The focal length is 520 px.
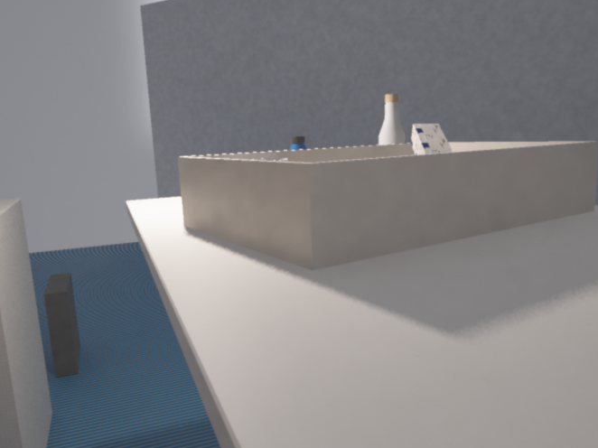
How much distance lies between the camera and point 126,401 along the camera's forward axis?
2036 mm

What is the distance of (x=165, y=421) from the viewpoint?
74.01 inches

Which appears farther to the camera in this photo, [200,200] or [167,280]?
[200,200]

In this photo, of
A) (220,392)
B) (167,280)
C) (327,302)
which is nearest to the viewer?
(220,392)

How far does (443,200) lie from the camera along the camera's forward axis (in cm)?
69.0

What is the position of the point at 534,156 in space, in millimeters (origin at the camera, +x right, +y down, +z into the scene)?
(357, -102, 789)

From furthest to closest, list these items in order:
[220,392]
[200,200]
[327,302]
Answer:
1. [200,200]
2. [327,302]
3. [220,392]

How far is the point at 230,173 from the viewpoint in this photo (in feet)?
2.399

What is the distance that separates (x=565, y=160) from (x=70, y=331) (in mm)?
2091

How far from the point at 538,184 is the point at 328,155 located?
16.11 inches

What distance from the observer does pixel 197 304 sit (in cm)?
48.2

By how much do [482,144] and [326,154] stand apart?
1.063ft

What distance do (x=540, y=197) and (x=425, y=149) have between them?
0.194 m

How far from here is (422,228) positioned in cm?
67.5

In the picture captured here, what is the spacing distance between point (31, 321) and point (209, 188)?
1261 mm

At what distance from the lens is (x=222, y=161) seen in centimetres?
74.8

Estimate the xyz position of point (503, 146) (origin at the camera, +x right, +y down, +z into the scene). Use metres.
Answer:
(0.406, -0.153, 1.031)

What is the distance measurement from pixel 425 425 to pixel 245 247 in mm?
480

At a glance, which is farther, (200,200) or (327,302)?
(200,200)

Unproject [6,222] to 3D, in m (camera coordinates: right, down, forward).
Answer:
(-0.850, -0.004, 1.519)

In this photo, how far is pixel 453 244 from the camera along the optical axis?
690 mm

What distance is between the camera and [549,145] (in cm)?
80.7

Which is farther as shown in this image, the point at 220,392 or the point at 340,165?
the point at 340,165
